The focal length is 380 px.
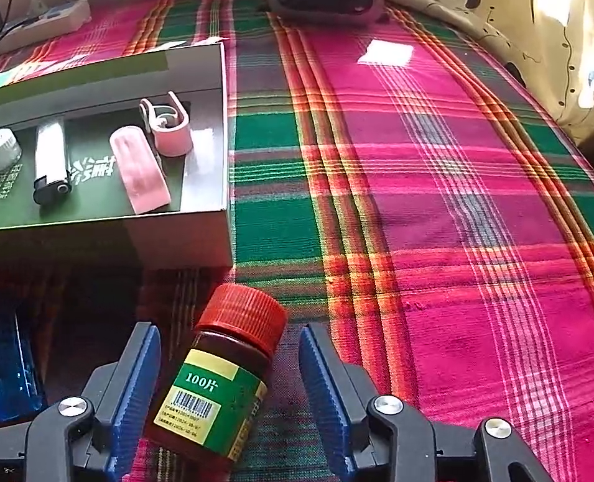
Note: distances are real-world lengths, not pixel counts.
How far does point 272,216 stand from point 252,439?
3.91 inches

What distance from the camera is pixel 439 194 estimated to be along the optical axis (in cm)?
19.3

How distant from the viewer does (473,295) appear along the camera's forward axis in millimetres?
155

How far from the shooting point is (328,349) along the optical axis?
0.337 ft

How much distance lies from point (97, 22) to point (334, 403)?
492 mm

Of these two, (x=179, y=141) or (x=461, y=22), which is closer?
(x=179, y=141)

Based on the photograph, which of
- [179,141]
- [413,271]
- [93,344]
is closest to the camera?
[93,344]

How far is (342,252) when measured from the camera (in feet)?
0.546

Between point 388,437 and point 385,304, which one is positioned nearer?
point 388,437

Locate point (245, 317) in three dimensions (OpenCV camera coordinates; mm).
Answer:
(-15, 23, 114)

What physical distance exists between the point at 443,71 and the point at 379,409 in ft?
0.975

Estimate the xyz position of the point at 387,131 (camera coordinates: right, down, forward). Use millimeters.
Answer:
(58, -67, 227)

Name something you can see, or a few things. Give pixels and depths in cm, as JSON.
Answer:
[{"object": "bottle", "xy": [221, 382], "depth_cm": 10.1}, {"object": "plaid cloth", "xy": [445, 224], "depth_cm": 18.0}, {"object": "ridged red cap", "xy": [243, 313], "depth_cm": 11.5}]

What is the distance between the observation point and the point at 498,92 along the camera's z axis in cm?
27.6

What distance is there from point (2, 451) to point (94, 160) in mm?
180

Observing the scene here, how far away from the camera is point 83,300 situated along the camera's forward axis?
14.3 centimetres

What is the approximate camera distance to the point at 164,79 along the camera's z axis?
227 mm

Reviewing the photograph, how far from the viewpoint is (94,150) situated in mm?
203
